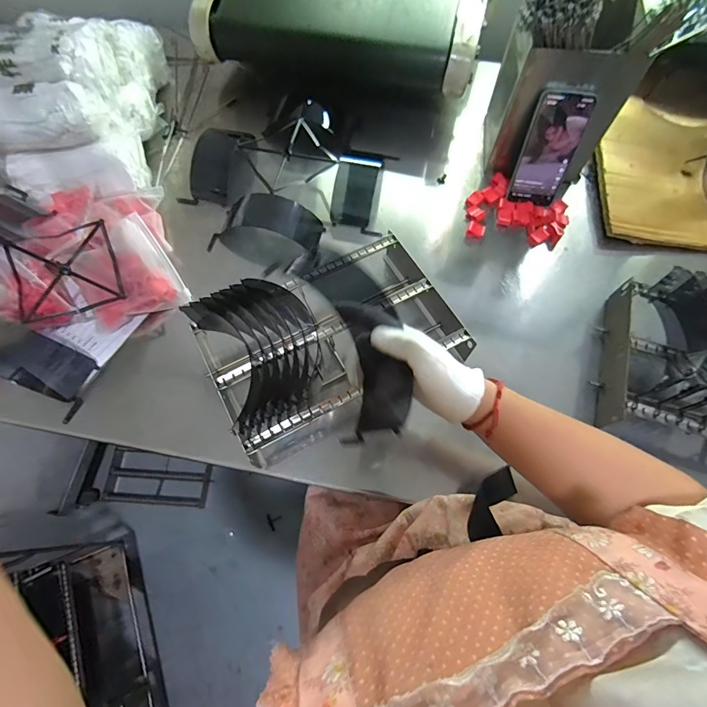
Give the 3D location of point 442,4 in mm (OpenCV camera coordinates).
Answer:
(146, -569, 633)

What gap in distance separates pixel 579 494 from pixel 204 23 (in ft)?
2.889

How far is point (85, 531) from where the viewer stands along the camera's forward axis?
1.191m

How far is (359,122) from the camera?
27.59 inches

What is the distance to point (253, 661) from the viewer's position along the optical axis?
1072 mm

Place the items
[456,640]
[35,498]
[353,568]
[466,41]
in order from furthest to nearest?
[35,498] → [466,41] → [353,568] → [456,640]

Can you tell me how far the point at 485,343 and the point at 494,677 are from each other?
88.4 cm

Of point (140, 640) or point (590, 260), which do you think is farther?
point (140, 640)

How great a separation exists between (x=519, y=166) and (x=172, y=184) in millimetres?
569

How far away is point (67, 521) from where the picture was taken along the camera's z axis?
1.136 meters

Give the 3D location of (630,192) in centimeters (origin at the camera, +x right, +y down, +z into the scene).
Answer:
(44.7, -26.0, 62.8)

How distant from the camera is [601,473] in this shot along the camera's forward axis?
12.83 inches

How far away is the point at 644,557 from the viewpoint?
23.3 centimetres

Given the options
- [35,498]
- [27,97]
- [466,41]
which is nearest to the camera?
[27,97]

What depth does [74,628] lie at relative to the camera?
914 mm

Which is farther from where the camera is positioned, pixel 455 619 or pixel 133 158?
pixel 133 158

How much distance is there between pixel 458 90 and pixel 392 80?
0.113 meters

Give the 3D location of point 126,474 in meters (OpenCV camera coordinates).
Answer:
(-0.715, 0.383, 1.225)

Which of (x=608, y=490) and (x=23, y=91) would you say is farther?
(x=23, y=91)

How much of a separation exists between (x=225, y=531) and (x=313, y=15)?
4.294 feet

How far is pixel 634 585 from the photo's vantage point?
8.49 inches

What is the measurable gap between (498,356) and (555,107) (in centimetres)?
60.2

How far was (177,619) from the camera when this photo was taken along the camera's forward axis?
3.721ft
